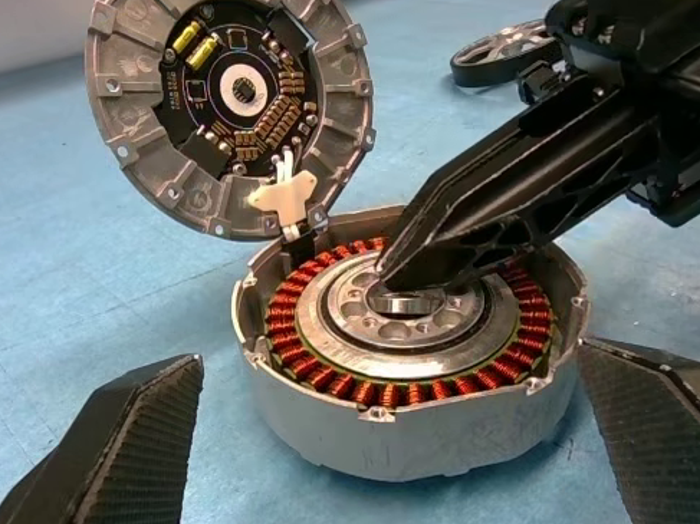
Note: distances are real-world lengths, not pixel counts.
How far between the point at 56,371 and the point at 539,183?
0.524 feet

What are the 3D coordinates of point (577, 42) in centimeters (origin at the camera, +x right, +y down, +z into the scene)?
(6.0, -5.8, 15.2)

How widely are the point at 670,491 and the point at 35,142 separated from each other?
1.302 feet

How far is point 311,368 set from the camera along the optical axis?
139mm

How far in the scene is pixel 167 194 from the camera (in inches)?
6.14

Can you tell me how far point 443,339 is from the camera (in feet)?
0.462

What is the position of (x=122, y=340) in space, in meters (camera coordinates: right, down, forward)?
(-0.079, 0.028, 0.194)

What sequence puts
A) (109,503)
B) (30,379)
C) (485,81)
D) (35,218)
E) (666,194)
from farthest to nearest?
(485,81)
(35,218)
(30,379)
(666,194)
(109,503)

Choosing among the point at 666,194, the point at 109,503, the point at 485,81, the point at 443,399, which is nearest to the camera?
the point at 109,503

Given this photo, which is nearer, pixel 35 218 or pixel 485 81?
pixel 35 218

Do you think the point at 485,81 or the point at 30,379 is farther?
the point at 485,81

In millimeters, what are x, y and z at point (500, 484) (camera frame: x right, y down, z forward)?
(37, 55, 137)

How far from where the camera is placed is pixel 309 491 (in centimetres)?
13.9

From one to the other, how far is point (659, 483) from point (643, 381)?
0.014 meters

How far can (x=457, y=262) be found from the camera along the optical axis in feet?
0.477

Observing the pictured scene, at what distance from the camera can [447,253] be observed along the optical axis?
14.4 cm

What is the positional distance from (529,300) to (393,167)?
0.512ft

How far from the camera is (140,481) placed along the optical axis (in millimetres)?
75

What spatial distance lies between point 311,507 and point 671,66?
0.131m

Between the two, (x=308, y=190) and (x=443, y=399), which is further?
(x=308, y=190)

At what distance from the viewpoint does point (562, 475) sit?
13.7 centimetres

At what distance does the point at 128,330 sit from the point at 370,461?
0.372 feet

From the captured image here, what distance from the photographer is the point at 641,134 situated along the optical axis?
0.134m
